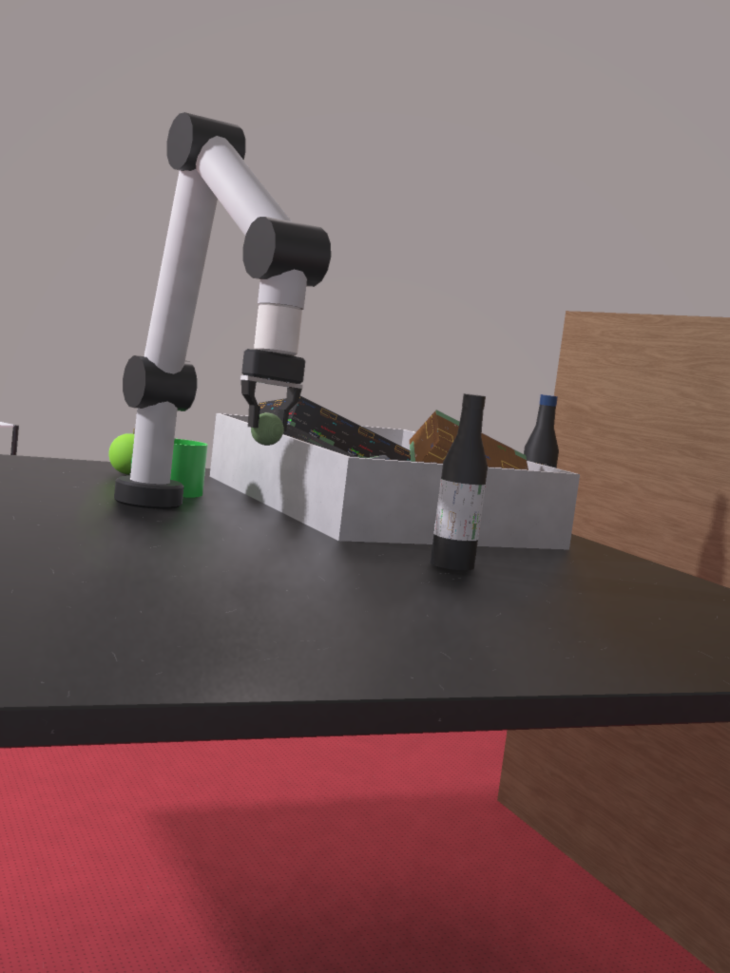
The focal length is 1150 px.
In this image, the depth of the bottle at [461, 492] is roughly 1.5 m.
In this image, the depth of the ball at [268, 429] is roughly 1.5 m.
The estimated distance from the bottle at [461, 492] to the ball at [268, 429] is 0.3 m.
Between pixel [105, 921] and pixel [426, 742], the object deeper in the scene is pixel [426, 742].
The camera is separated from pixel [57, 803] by 2.4 m.
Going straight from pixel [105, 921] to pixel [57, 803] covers 0.5 m.
